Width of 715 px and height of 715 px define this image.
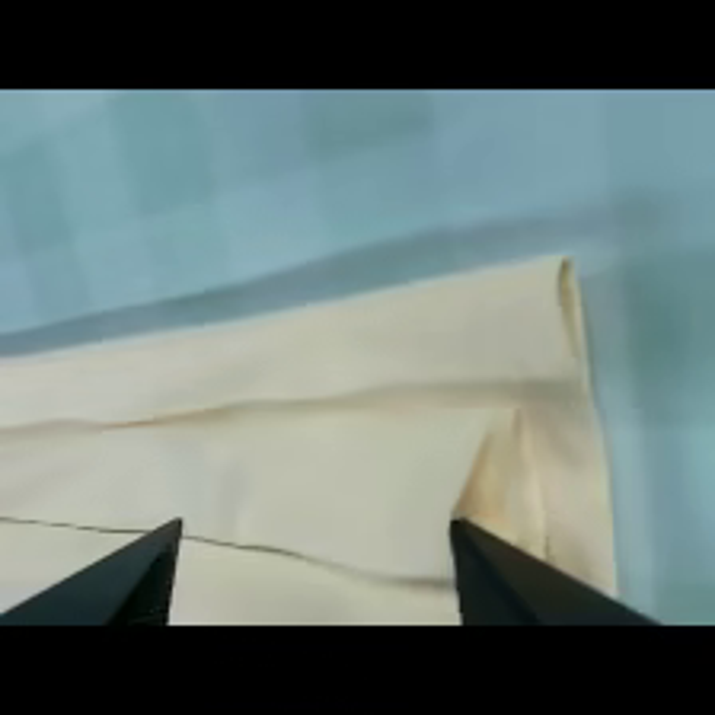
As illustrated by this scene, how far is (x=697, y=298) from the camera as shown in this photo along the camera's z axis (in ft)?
0.56

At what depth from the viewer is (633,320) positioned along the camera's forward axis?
7.07 inches

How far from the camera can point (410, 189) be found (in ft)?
0.66

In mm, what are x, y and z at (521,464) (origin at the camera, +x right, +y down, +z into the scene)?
(60, 19, 207)

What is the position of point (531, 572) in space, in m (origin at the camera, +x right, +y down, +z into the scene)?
(0.047, 0.038, 0.156)

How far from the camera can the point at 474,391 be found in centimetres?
20.8

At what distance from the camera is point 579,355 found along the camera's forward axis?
7.45 inches

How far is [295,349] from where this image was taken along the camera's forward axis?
0.24 metres

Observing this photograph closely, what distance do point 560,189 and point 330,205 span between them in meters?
0.07

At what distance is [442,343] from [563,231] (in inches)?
1.74

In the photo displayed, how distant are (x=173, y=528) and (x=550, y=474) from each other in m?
0.10

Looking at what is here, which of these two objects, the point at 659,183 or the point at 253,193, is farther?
the point at 253,193

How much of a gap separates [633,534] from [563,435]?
1.25 inches

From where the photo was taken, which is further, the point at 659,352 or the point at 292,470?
the point at 292,470

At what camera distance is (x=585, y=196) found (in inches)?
6.94

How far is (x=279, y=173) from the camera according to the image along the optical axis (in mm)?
227

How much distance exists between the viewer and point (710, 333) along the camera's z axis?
0.559 ft

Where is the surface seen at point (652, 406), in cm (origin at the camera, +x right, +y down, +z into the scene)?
(8.6, 0.2, 18.3)

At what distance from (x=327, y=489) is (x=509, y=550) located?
0.09m

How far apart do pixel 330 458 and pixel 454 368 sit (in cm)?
6.0

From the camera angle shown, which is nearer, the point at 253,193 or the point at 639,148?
the point at 639,148
